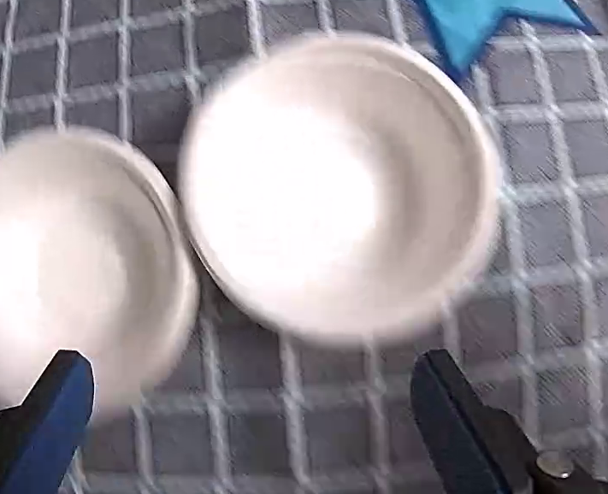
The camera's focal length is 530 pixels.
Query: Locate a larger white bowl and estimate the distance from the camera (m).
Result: (x=341, y=187), 0.271m
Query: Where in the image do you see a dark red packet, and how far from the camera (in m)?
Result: No dark red packet in this image.
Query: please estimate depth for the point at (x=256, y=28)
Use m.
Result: ~0.287m.
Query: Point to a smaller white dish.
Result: (x=67, y=273)
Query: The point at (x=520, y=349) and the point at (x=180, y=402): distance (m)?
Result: ~0.183m.
